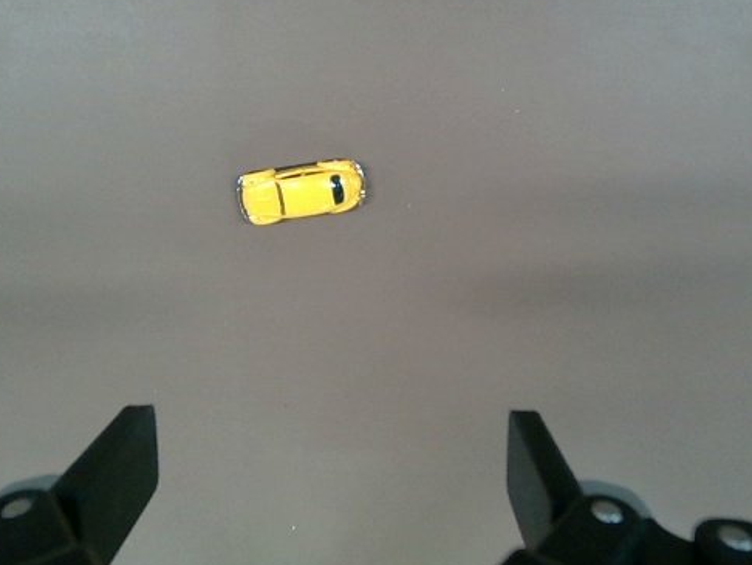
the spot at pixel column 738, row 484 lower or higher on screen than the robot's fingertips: lower
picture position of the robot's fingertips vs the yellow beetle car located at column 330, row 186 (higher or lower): lower
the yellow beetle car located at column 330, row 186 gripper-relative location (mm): 25 to the left; 35 up; 352 forward
